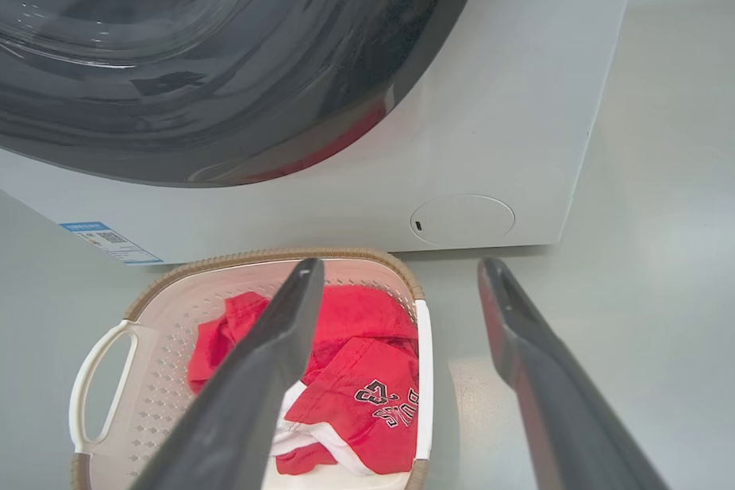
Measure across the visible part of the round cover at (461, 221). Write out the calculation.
Physical size ≈ 11.7 cm
Opposite edges: (410, 221), (514, 221)
Size in pixels = 514 - 410 = 104 px
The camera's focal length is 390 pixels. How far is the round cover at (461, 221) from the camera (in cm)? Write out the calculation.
Depth = focal length × physical size / size in pixels = 390 × 11.7 / 104 = 43.9 cm
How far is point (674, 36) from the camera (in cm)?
66.8
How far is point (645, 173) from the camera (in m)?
0.536
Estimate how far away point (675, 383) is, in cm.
39.7
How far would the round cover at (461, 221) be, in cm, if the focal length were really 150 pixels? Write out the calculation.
Depth = focal length × physical size / size in pixels = 150 × 11.7 / 104 = 16.9 cm
